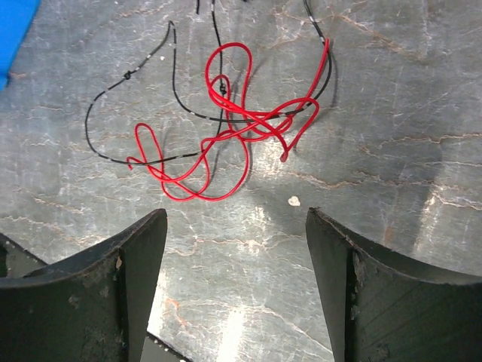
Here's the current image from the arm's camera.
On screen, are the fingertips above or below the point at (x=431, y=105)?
below
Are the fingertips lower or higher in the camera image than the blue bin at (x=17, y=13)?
lower
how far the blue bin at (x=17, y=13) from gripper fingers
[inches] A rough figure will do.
about 11 inches
